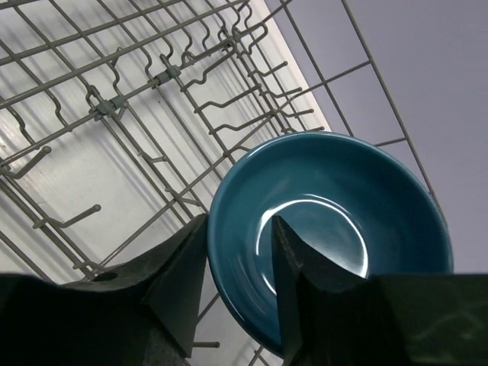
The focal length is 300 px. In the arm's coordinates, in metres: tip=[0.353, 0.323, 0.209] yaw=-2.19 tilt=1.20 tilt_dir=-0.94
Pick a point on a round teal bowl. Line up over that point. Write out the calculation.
Round teal bowl: pixel (351, 201)
Where the gripper would land: (225, 220)
Offset right in the picture ≈ 0.073 m
Offset up in the picture ≈ 0.014 m
Picture right, in the arm's axes = (cos(yaw), sin(yaw)) = (cos(-2.19), sin(-2.19)) = (-0.580, -0.814)
Picture up, in the arm's axes = (-sin(yaw), cos(yaw)) = (0.814, -0.580)
Move = offset right × picture right + offset up × picture up = 0.073 × (-0.580, -0.814) + 0.014 × (0.814, -0.580) = (-0.031, -0.068) m
Goal = tip + move = (0.353, 0.323) + (-0.031, -0.068) = (0.322, 0.255) m
Distance to move = √((-0.031)² + (-0.068)²) = 0.075 m
Lined up before moving (within 0.02 m)? 0.075 ≥ 0.02, so no
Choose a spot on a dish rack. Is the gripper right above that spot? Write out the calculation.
Dish rack: pixel (134, 99)
Where the gripper would land: (225, 220)
Offset right in the picture ≈ -0.007 m
Offset up in the picture ≈ 0.135 m
Picture right, in the arm's axes = (cos(yaw), sin(yaw)) = (cos(-2.19), sin(-2.19)) = (-0.580, -0.814)
Picture up, in the arm's axes = (-sin(yaw), cos(yaw)) = (0.814, -0.580)
Move = offset right × picture right + offset up × picture up = -0.007 × (-0.580, -0.814) + 0.135 × (0.814, -0.580) = (0.114, -0.073) m
Goal = tip + move = (0.353, 0.323) + (0.114, -0.073) = (0.467, 0.250) m
Distance to move = √(0.114² + (-0.073)²) = 0.135 m
Lined up (within 0.02 m)? 0.135 ≥ 0.02, so no
